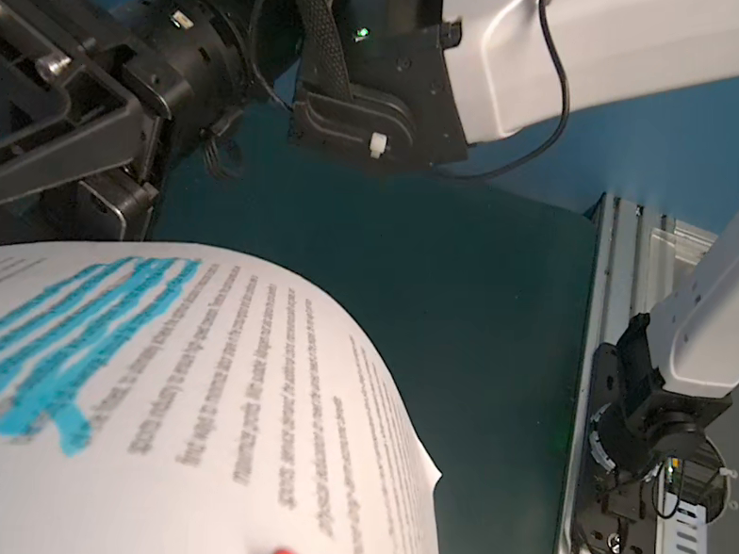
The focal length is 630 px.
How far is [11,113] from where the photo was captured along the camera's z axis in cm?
19.2

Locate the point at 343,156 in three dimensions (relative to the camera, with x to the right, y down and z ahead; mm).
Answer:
(-11, -49, 288)

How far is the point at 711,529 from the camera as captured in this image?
53.6 centimetres

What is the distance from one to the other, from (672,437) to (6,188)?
47.0 centimetres

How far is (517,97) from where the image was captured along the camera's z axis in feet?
0.89

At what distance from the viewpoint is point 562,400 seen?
1.916ft

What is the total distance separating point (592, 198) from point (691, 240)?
12.2 centimetres

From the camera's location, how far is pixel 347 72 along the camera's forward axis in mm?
275

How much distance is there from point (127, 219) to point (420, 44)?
13.5cm

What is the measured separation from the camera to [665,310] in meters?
0.46

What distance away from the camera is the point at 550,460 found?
549 millimetres

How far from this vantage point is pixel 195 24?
9.42 inches

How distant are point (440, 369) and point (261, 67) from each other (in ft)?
1.23

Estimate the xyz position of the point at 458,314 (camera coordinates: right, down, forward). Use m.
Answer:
(0.090, 0.037, 0.623)

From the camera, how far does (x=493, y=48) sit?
0.26 m

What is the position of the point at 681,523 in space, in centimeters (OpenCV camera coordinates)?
(27.5, 20.3, 53.3)

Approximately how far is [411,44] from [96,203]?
5.44 inches

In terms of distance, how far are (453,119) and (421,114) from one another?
1.4cm
